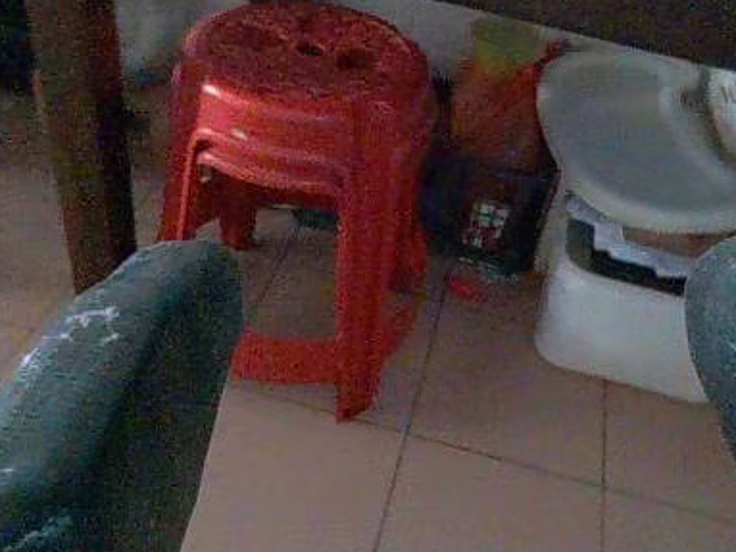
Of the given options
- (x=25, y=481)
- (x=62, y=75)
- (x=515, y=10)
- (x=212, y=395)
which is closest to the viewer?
(x=25, y=481)

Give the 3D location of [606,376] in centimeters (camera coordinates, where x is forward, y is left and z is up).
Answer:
(117.8, -36.3, -15.2)

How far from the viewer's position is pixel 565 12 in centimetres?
62.7

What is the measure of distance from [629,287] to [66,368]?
40.98 inches

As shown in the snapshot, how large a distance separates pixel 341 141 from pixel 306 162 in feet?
0.141

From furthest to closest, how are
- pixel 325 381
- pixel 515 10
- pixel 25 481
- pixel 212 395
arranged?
pixel 325 381
pixel 515 10
pixel 212 395
pixel 25 481

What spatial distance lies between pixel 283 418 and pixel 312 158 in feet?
1.315

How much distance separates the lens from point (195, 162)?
876 millimetres

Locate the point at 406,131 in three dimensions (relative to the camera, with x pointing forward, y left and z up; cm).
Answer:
(86.4, -4.4, 16.0)

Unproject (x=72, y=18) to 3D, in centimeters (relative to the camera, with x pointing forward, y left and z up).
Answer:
(76.9, 28.7, 25.1)

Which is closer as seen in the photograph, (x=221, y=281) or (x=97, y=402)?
(x=97, y=402)

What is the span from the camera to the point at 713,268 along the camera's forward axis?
0.093 metres

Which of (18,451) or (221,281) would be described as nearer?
(18,451)

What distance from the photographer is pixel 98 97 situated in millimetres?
842

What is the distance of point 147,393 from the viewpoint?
0.235ft

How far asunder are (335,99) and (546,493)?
583 mm

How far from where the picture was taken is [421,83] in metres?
0.902

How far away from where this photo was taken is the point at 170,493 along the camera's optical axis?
0.078 meters

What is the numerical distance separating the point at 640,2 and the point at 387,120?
0.312 metres

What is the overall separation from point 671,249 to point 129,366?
1.044 m

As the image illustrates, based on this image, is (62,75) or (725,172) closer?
(62,75)

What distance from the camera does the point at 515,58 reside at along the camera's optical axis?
118.2 cm

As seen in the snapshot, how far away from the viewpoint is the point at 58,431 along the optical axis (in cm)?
6.4
